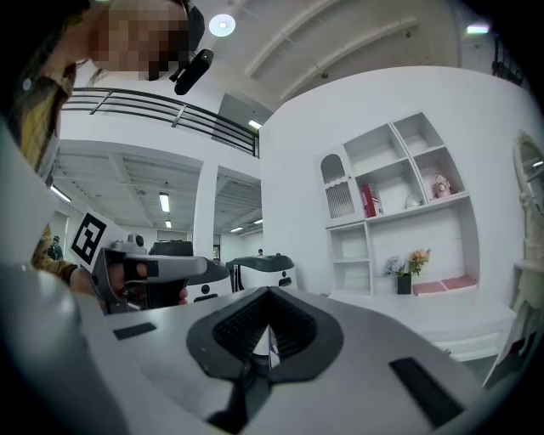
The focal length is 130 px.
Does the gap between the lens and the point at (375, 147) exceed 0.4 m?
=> yep
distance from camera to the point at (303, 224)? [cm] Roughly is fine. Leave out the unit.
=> 139
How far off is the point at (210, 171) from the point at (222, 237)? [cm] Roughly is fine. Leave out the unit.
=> 512
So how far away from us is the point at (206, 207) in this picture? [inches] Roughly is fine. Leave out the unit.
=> 57
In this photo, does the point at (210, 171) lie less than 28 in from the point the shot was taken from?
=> nope
